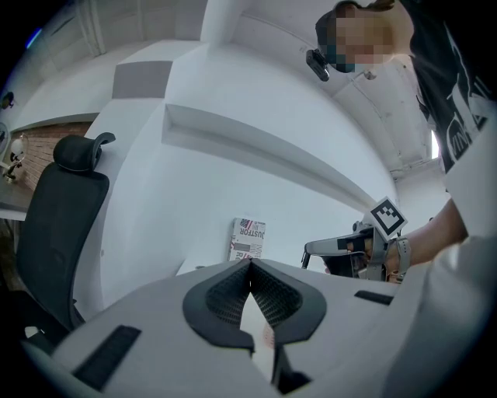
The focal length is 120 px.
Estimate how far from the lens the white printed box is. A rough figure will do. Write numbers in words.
fifty-nine centimetres
